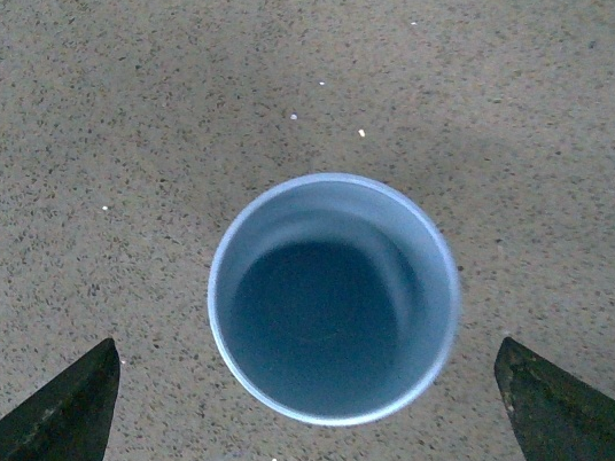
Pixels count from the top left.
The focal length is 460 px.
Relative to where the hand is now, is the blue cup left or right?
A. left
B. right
B
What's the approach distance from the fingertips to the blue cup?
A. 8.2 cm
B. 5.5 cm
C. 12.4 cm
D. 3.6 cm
C
